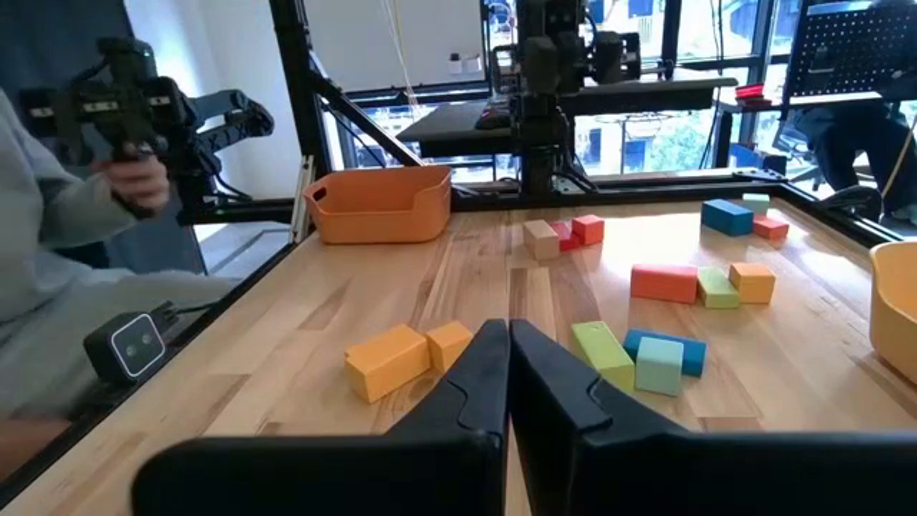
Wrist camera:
Q1. What's the straight-line gap from fingertip to the teal block seen at (661, 356), in cm?
A1. ~26.2 cm

Q2. What's the straight-line gap from fingertip to the red block seen at (661, 281), in cm?
A2. ~38.8 cm

